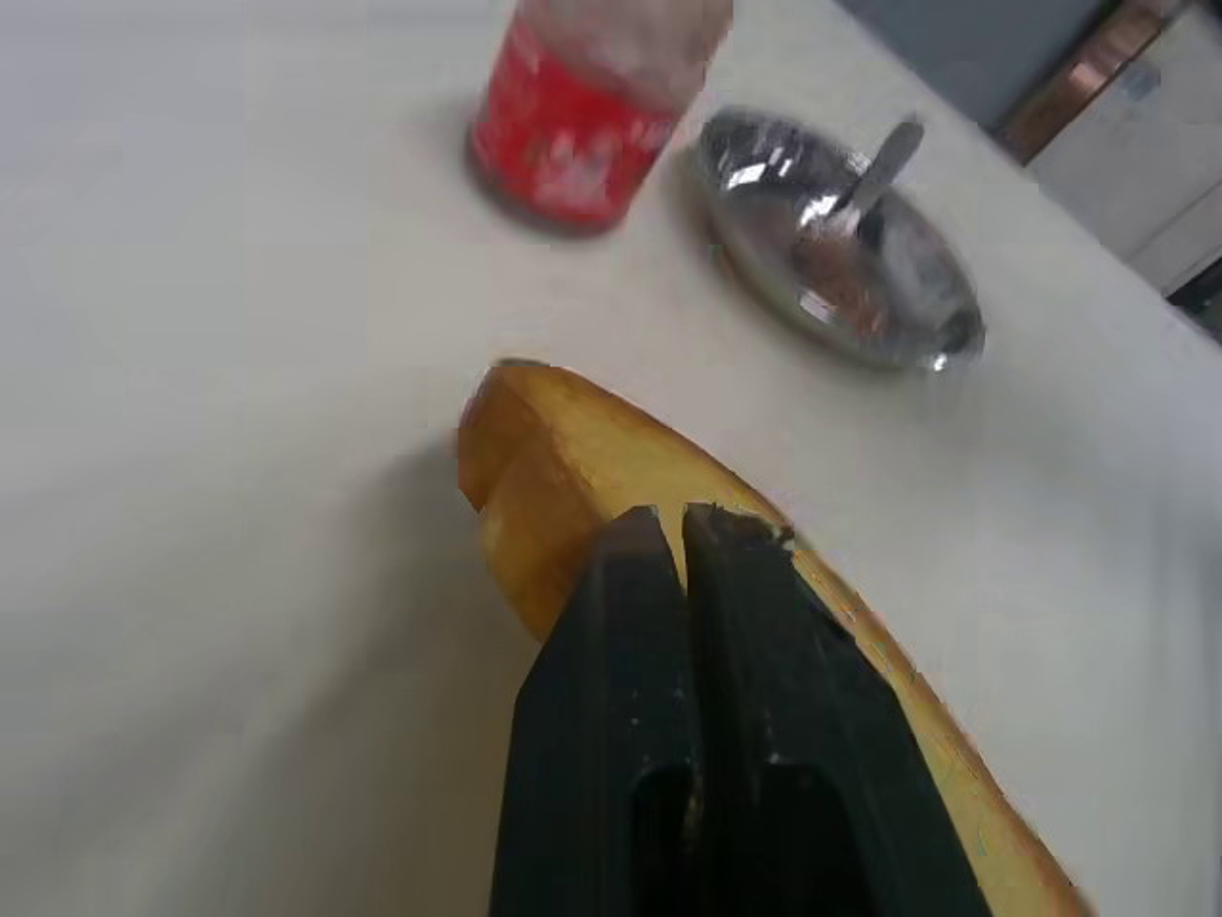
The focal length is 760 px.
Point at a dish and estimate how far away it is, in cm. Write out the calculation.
Position in the image: (842, 249)
Endpoints: (711, 121), (948, 367)
Apparent span = √((948 - 711)² + (367 - 121)²) = 342 px
Actual span ≈ 13.9 cm
Depth = focal length × actual span / apparent span = 760 × 13.9 / 342 = 30.9 cm
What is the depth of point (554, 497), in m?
0.112
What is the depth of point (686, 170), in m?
0.324
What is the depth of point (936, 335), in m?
0.319
